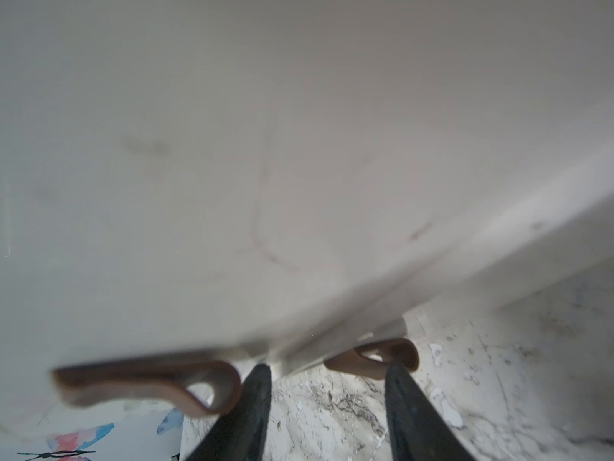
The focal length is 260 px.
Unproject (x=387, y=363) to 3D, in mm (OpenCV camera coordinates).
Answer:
(34, 52, 107)

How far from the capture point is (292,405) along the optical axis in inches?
8.72

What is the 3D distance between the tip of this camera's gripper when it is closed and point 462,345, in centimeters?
7.0

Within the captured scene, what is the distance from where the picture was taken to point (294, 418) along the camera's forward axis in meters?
0.22

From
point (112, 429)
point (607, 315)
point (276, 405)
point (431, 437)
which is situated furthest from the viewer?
point (112, 429)

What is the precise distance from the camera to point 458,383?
0.379 ft

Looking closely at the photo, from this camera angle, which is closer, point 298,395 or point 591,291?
point 591,291

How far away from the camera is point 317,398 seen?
19.6 centimetres

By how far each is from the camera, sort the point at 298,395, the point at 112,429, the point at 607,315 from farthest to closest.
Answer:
1. the point at 112,429
2. the point at 298,395
3. the point at 607,315

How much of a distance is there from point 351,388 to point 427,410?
0.11 meters

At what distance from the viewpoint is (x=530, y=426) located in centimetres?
9.4

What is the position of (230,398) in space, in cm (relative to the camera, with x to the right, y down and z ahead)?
(-1.9, 4.0, 6.7)

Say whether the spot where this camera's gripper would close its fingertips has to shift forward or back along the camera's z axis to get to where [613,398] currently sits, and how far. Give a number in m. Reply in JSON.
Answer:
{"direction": "back", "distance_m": 0.018}

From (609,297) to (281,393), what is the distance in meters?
0.23

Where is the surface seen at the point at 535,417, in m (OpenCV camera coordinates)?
(0.086, 0.065, 0.093)

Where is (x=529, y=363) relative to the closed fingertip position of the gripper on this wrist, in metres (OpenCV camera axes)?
(0.081, -0.002, 0.000)

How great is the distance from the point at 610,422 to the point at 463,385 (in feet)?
0.15

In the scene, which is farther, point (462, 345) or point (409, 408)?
point (462, 345)

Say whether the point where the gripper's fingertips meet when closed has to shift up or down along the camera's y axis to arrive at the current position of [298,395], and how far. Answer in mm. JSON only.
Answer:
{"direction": "down", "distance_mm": 78}

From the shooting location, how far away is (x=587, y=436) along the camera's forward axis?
8.1cm

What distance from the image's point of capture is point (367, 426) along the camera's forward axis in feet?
0.51

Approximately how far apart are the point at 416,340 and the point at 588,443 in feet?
0.21

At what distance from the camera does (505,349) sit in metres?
0.10

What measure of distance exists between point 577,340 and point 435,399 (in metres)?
0.07

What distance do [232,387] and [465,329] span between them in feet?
0.34

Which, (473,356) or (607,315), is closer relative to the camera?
(607,315)

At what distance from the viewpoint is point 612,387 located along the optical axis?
7.8 cm
